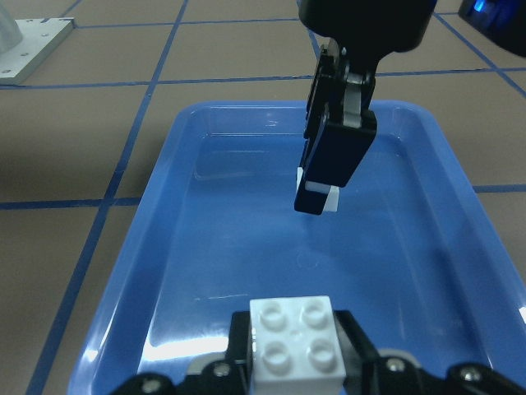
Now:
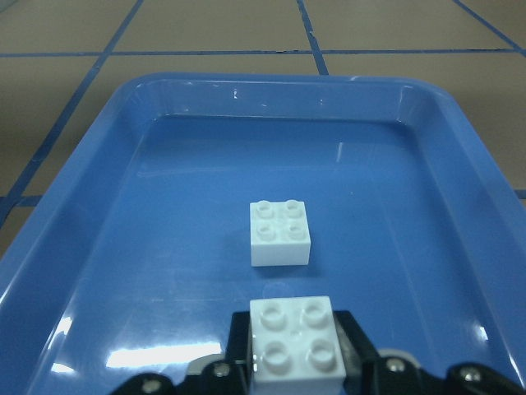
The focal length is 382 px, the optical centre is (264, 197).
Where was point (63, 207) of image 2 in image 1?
[158, 204]
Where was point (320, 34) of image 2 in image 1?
hidden
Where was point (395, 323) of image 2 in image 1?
[388, 277]
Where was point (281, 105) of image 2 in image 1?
[301, 124]
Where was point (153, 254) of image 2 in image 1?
[217, 236]
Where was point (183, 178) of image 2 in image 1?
[231, 182]
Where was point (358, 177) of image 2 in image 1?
[362, 179]
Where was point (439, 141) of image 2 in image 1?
[422, 151]
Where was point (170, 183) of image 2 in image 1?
[222, 187]
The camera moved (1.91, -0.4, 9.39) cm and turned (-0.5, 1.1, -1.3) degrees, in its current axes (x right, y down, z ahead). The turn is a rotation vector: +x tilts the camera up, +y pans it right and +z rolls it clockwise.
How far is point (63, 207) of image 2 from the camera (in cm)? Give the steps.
Same point in image 1: (158, 204)
Lens distortion: small
Corrected for the turn = (158, 204) rotated by (0.5, -1.1, 1.3) degrees = (150, 198)
Disparity in x = 150 - 63 = 87 px
Pixels from centre = 150 - 264 = -114 px
Depth = (focal length × move right - pixels from centre × move ahead) / disparity = (382 × 1.91 - (-114) × 9.39) / 87 = (729.62 - (-1070.46)) / 87 = 1800.08 / 87 = 20.7 cm
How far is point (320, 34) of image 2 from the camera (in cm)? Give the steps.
Same point in image 1: hidden, so can't triangulate
Estimated depth ≈ 47.6 cm
